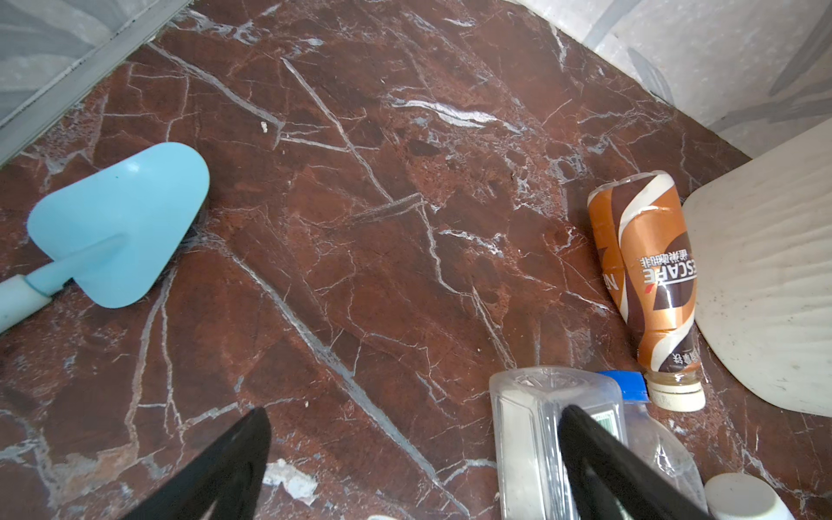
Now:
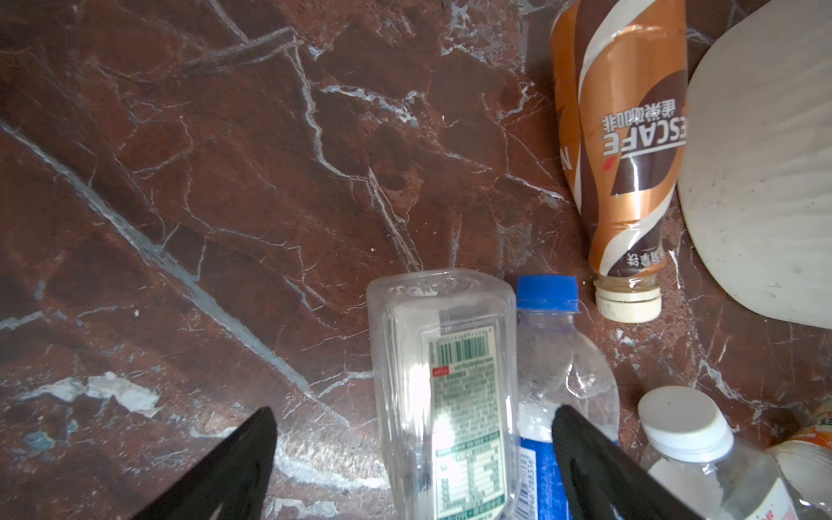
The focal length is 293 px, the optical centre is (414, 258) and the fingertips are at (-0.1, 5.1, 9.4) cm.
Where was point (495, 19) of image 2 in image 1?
[544, 187]
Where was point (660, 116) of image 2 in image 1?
[679, 259]
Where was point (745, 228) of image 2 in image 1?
[748, 334]
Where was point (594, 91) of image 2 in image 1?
[631, 241]
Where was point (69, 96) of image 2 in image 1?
[279, 237]
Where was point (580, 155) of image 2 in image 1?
[625, 281]
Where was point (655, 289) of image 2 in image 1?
[697, 382]
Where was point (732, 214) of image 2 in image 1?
[735, 323]
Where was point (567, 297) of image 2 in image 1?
[638, 389]
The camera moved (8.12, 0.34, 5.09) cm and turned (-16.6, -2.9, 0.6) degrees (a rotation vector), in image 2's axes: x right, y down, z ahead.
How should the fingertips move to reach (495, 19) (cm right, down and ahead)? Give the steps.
In image 1: (544, 187)
Lens distortion: small
Corrected for the turn = (544, 187) rotated by (16.6, 2.9, -0.6) degrees = (579, 82)
Shift in x = 579 - 495 = 84 px
Pixels from centre = 579 - 414 = 165 px
Depth = (focal length * move right - pixels from centre * move ahead) / shift = (293 * 8.12 - 165 * 5.09) / 84 = (2379.16 - 839.85) / 84 = 1539.31 / 84 = 18.3 cm
Right of the camera: about 5.1 cm
Down from the camera: about -14.0 cm
Offset = (right, down, depth) - fingertips = (5.1, -14.0, 18.3) - (-0.1, 5.1, 9.4) = (5.2, -19.1, 8.9) cm
Between the fingers? no
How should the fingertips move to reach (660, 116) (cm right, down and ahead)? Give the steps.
In image 1: (679, 259)
Lens distortion: small
Corrected for the turn = (679, 259) rotated by (16.6, 2.9, -0.6) degrees = (720, 166)
Shift in x = 720 - 660 = 60 px
Pixels from centre = 720 - 414 = 306 px
Depth = (focal length * move right - pixels from centre * move ahead) / shift = (293 * 8.12 - 306 * 5.09) / 60 = (2379.16 - 1557.54) / 60 = 821.62 / 60 = 13.7 cm
Right of the camera: about 11.5 cm
Down from the camera: about -6.2 cm
Offset = (right, down, depth) - fingertips = (11.5, -6.2, 13.7) - (-0.1, 5.1, 9.4) = (11.6, -11.3, 4.3) cm
Between the fingers? no
